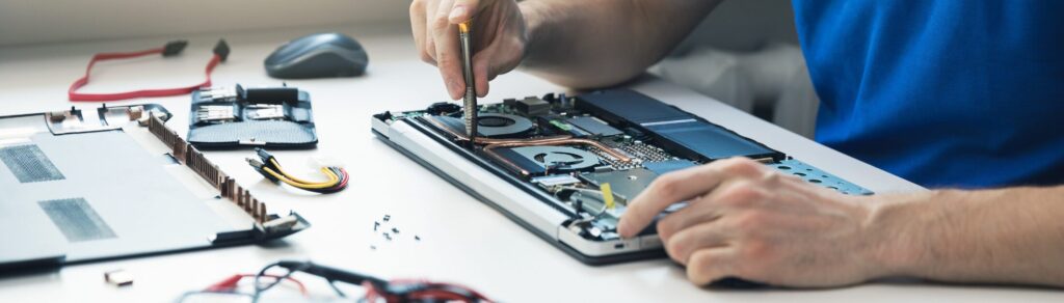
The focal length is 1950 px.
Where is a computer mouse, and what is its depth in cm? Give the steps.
Position in the image: (317, 57)
Opposite edges: (263, 61), (365, 53)
Size in pixels = √((365 − 263)² + (61 − 53)²) = 102 px
Physical size ≈ 9.5 cm
Distance from the camera = focal length × physical size ÷ size in pixels = 1950 × 9.5 ÷ 102 = 181.6 cm
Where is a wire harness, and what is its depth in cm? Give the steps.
Position in the image: (289, 178)
Opposite edges: (248, 163), (346, 185)
Size in pixels = √((346 − 248)² + (185 − 163)²) = 100 px
Physical size ≈ 7.4 cm
Distance from the camera = focal length × physical size ÷ size in pixels = 1950 × 7.4 ÷ 100 = 144.3 cm
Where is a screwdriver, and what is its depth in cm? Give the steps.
Position in the image: (469, 80)
Opposite edges: (466, 22), (472, 144)
Size in pixels = √((472 − 466)² + (144 − 22)²) = 122 px
Physical size ≈ 9.6 cm
Distance from the camera = focal length × physical size ÷ size in pixels = 1950 × 9.6 ÷ 122 = 153.4 cm
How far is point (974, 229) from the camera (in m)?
1.26
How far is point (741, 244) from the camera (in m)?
1.25
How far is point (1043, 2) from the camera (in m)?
1.52
